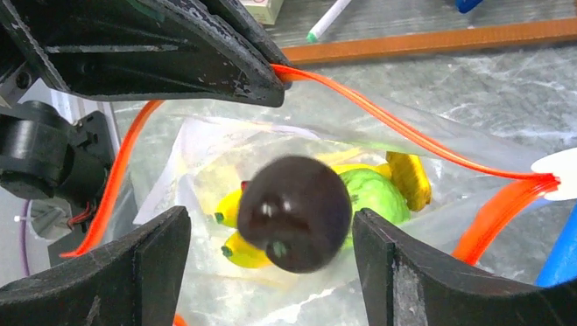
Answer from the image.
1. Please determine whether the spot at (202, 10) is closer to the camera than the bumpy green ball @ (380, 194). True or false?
True
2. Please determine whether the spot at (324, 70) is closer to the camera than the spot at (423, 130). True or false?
False
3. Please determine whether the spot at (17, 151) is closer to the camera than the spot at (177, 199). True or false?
True
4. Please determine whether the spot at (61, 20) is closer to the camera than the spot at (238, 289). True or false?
True
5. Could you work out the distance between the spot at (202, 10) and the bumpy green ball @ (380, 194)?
19.3 cm
